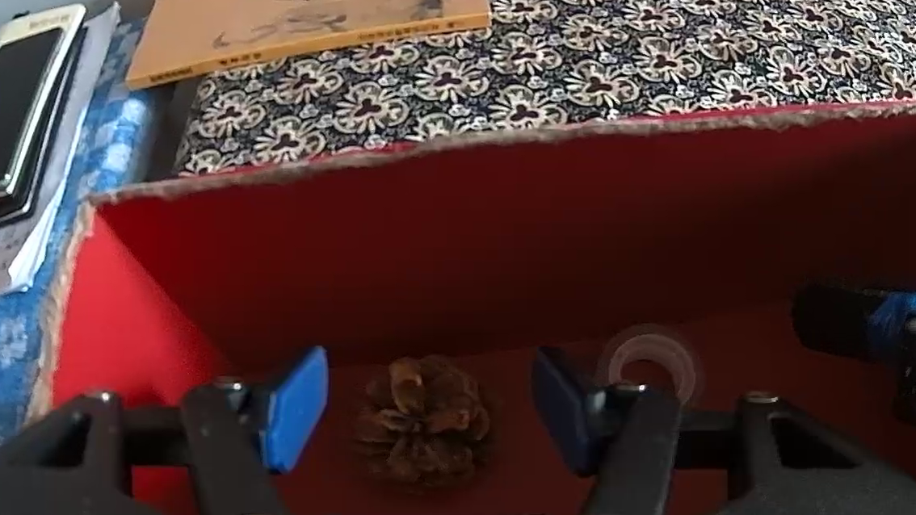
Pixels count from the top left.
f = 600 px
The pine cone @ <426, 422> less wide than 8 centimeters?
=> Yes.
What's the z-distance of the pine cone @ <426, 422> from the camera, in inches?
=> 7.3
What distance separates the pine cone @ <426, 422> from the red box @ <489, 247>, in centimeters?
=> 6.2
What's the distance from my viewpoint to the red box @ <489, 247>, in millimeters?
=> 173
